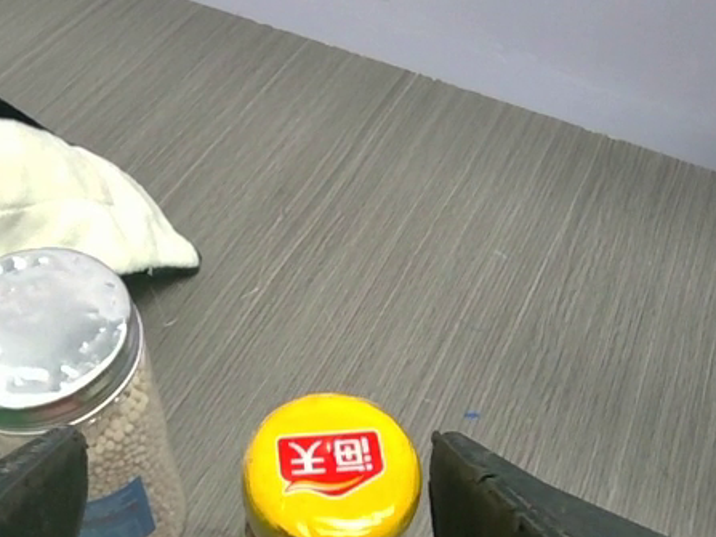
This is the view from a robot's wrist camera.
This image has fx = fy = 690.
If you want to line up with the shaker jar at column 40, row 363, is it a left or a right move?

left

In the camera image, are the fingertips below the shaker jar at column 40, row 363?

yes

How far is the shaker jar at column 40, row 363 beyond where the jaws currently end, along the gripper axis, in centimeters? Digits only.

3.7

